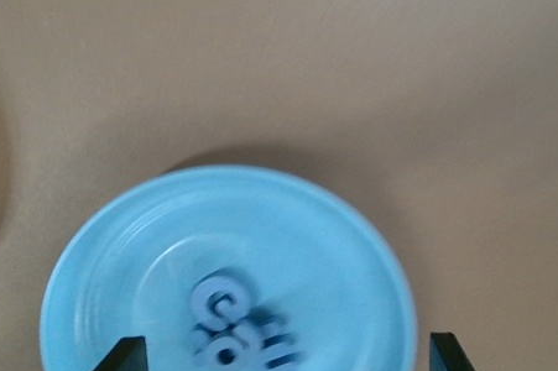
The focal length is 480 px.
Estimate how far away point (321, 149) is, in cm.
26.1
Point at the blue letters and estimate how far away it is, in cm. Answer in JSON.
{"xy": [236, 327], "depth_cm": 26.1}
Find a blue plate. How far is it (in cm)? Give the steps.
Position in the image: (107, 254)
Opposite edges: (41, 314), (415, 314)
Span in the image = 415 − 41 = 374 px
Actual span ≈ 19.5 cm
Depth = focal length × actual span / span in the image = 480 × 19.5 / 374 = 25.0 cm
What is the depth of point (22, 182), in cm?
25.5
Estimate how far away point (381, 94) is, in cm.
25.6
